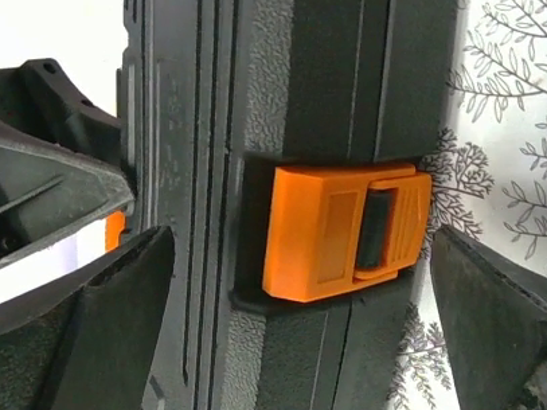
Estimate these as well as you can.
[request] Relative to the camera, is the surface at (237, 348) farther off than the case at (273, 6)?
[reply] Yes
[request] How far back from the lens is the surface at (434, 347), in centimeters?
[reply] 17.5 centimeters
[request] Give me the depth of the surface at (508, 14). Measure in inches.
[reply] 5.5 inches
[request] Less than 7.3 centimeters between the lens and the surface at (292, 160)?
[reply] No
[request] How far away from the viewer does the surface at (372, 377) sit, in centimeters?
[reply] 18.0 centimeters
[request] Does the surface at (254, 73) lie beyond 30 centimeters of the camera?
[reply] No
